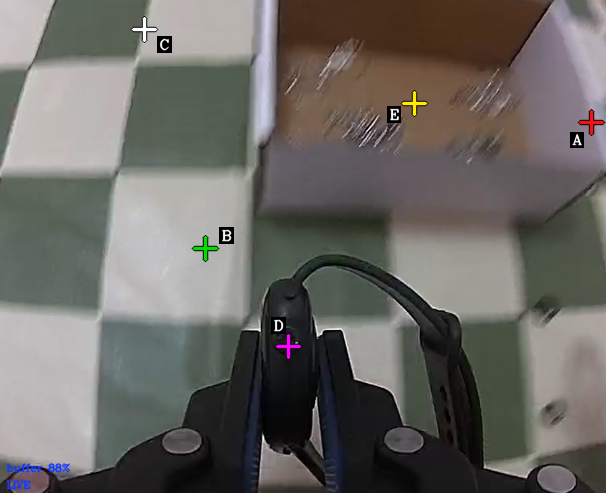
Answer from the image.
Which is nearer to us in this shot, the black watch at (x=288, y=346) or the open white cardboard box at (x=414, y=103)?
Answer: the black watch
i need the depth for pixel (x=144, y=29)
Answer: about 29.6 cm
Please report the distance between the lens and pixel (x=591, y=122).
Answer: about 22.9 cm
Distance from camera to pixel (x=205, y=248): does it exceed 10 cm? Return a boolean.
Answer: true
